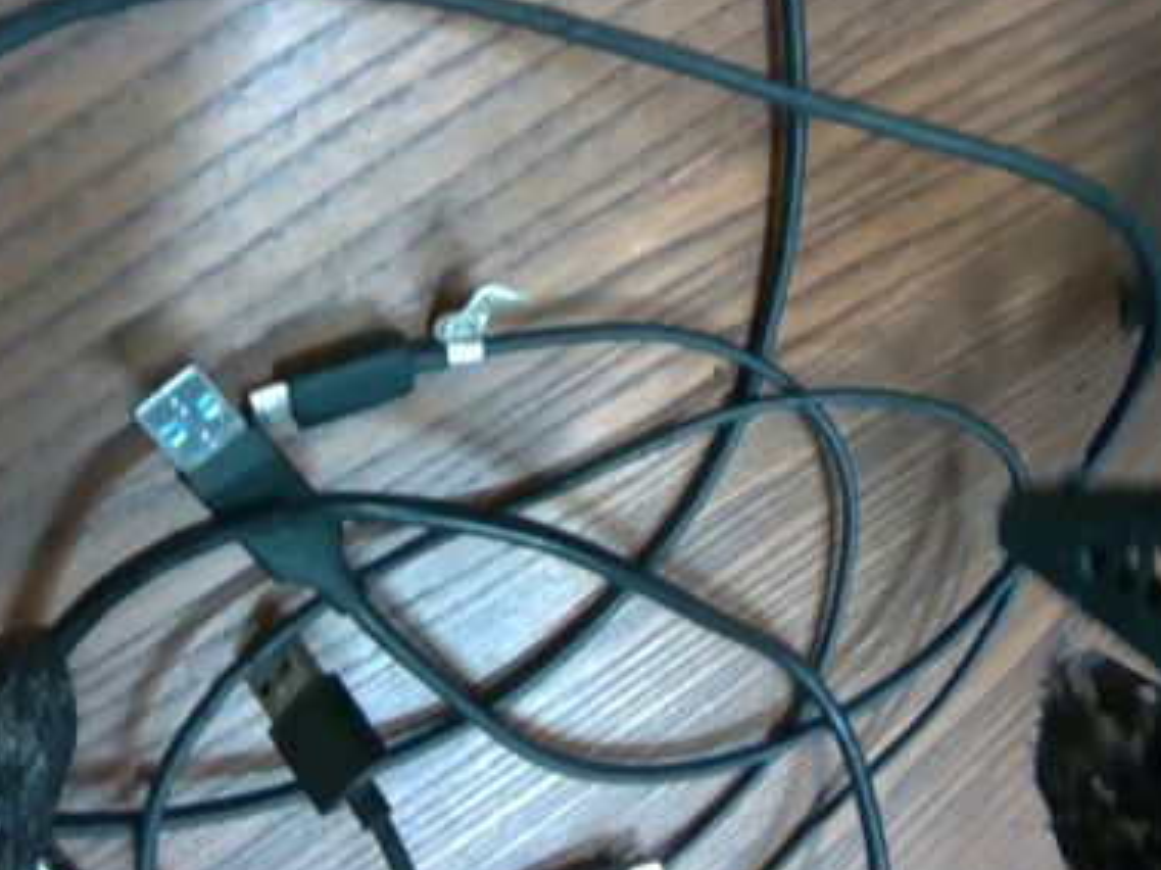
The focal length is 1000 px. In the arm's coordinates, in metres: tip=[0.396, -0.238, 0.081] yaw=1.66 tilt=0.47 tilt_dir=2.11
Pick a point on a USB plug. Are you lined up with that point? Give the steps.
USB plug: at (203, 427)
Going straight down, the gripper lands at: (353, 412)
Gap right in the picture ≈ -0.026 m
Gap up in the picture ≈ 0.005 m
Picture right, in the arm's axes = (cos(yaw), sin(yaw)) = (cos(1.66), sin(1.66)) = (-0.089, 0.996)
Picture up, in the arm's axes = (-sin(yaw), cos(yaw)) = (-0.996, -0.089)
Move = gap right * picture right + gap up * picture up = -0.026 * (-0.089, 0.996) + 0.005 * (-0.996, -0.089) = (-0.003, -0.026) m
Target = tip + move = (0.396, -0.238) + (-0.003, -0.026) = (0.393, -0.264) m
Length of the move = sqrt((-0.003)^2 + (-0.026)^2) = 0.026 m
Lined up (within 0.02 m)? 0.026 >= 0.02, so no
